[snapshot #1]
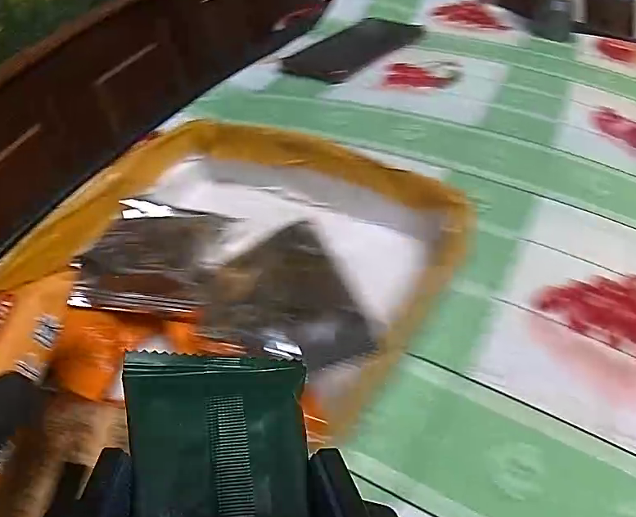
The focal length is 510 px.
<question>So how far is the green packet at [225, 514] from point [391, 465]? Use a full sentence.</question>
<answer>Point [391, 465] lies at a distance from the green packet at [225, 514] of about 9.8 centimeters.</answer>
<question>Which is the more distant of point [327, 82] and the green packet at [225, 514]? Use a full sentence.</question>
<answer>Given point [327, 82] and the green packet at [225, 514], the farther one from the lens is point [327, 82].</answer>
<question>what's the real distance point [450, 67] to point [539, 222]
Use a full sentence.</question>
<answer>The distance of point [450, 67] from point [539, 222] is about 22.9 centimeters.</answer>
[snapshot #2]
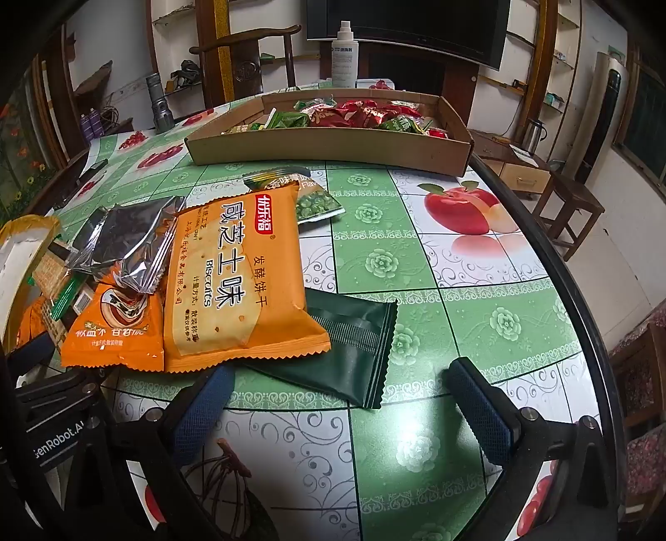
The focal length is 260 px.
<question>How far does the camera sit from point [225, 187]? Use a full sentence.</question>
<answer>Point [225, 187] lies at roughly 20.9 centimeters from the camera.</answer>
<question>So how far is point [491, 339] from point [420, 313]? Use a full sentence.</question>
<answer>Taking depth into account, point [491, 339] and point [420, 313] are 4.4 centimeters apart.</answer>
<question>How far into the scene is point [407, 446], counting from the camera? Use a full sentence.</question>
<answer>Point [407, 446] has a depth from the camera of 9.1 centimeters.</answer>
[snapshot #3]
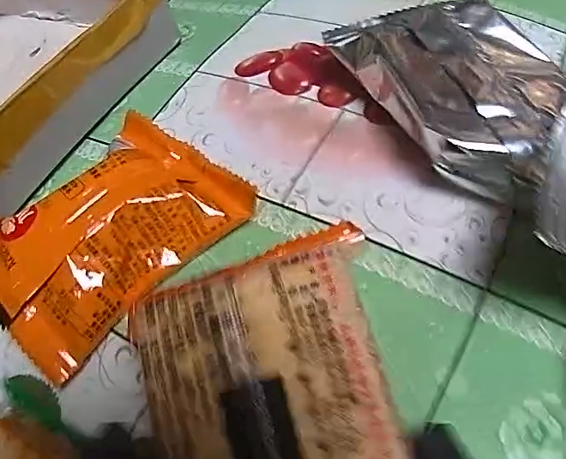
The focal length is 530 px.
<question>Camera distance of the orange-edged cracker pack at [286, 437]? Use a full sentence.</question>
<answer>The orange-edged cracker pack at [286, 437] sits 10.1 centimeters from the camera.</answer>
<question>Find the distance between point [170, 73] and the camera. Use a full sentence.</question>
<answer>In camera coordinates, point [170, 73] has a depth of 21.8 centimeters.</answer>
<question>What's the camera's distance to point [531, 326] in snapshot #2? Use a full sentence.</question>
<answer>The camera sees point [531, 326] in snapshot #2 at a depth of 12.4 centimeters.</answer>
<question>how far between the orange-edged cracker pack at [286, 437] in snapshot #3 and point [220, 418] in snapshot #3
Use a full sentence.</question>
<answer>The distance from the orange-edged cracker pack at [286, 437] in snapshot #3 to point [220, 418] in snapshot #3 is 1.5 centimeters.</answer>
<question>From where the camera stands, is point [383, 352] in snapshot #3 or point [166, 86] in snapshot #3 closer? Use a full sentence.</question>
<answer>In the comparison between point [383, 352] in snapshot #3 and point [166, 86] in snapshot #3, the closer to the camera is point [383, 352] in snapshot #3.</answer>
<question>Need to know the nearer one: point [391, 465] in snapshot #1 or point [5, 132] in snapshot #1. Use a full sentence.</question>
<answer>Between point [391, 465] in snapshot #1 and point [5, 132] in snapshot #1, the one that comes first in depth is point [391, 465] in snapshot #1.</answer>
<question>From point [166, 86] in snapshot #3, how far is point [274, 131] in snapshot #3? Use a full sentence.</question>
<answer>Point [274, 131] in snapshot #3 lies at a distance from point [166, 86] in snapshot #3 of about 5.9 centimeters.</answer>
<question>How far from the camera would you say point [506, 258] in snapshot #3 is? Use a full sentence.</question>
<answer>From the lens, point [506, 258] in snapshot #3 is about 14.5 centimeters away.</answer>
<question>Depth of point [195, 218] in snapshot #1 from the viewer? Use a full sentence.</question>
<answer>Seen from the camera, point [195, 218] in snapshot #1 lies at a depth of 25.4 centimeters.</answer>
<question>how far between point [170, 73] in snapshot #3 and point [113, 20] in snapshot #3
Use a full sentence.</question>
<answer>Point [113, 20] in snapshot #3 lies at a distance from point [170, 73] in snapshot #3 of about 3.7 centimeters.</answer>
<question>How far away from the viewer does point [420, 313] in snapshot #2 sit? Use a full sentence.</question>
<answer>The distance from the camera to point [420, 313] in snapshot #2 is 13.2 centimeters.</answer>
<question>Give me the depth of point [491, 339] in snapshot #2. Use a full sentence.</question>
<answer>The camera is separated from point [491, 339] in snapshot #2 by 12.1 centimeters.</answer>
